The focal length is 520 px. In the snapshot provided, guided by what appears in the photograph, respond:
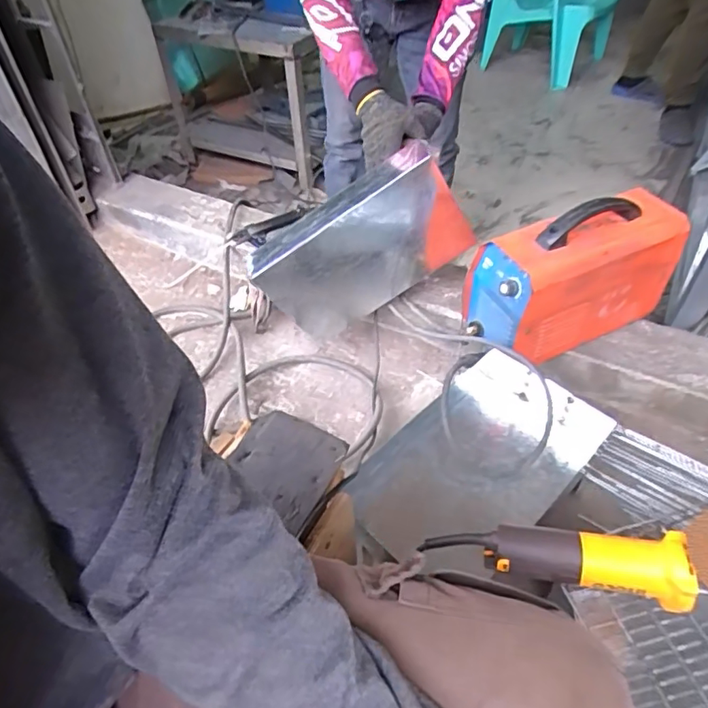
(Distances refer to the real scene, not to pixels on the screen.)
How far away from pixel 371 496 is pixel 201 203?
2.921 ft

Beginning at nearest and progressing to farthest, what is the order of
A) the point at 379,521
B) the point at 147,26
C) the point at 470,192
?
the point at 379,521, the point at 470,192, the point at 147,26

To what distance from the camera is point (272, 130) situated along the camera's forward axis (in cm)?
199.5

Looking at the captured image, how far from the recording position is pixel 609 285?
838mm

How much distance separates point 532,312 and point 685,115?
2067 millimetres

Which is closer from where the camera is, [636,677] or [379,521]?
[636,677]

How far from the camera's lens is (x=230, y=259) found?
1.222 m

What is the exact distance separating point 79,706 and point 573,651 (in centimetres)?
28.4

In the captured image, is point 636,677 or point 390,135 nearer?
point 636,677

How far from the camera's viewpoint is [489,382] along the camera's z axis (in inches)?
35.18

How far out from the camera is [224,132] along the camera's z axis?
2.097 metres

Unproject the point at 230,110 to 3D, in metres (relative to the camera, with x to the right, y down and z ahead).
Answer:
(-0.501, -0.988, 2.110)

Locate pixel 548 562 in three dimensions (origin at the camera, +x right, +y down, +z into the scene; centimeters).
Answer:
(21.3, 22.7, 57.5)

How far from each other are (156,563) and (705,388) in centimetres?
89.8

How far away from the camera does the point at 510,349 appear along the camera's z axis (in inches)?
33.07

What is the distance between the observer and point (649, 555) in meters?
0.554

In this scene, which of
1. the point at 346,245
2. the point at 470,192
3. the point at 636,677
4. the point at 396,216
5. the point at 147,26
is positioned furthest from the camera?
the point at 147,26

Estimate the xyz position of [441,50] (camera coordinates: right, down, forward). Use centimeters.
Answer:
(16.9, -58.4, 99.8)

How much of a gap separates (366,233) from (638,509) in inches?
28.35

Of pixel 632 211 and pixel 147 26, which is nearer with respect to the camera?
pixel 632 211

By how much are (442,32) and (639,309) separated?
0.629 metres

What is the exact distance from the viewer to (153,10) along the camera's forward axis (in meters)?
2.152

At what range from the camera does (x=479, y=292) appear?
2.926 feet
